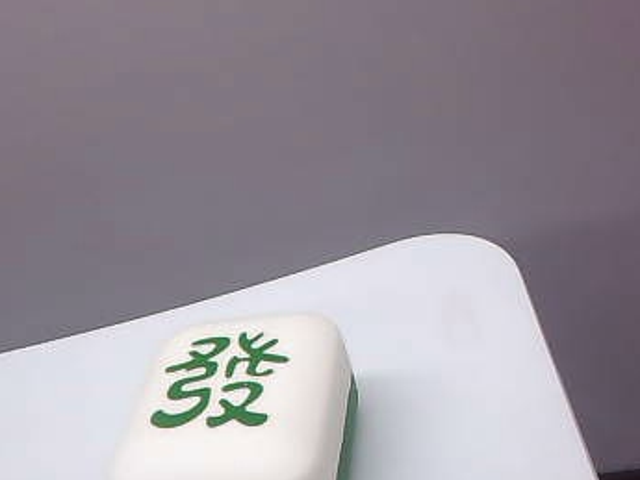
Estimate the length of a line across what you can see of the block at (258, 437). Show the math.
Real size ≈ 8.8 cm
Opposite edges: (125, 437), (349, 437)
Size in pixels = 349 - 125 = 224 px
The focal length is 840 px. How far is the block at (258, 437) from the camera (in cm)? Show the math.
Distance = focal length × real size / size in pixels = 840 × 8.8 / 224 = 33.0 cm
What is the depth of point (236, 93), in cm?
76.5
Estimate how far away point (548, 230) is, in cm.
85.7
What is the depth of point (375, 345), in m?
0.42
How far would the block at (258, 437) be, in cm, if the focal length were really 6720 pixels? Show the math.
Distance = focal length × real size / size in pixels = 6720 × 8.8 / 224 = 264.0 cm
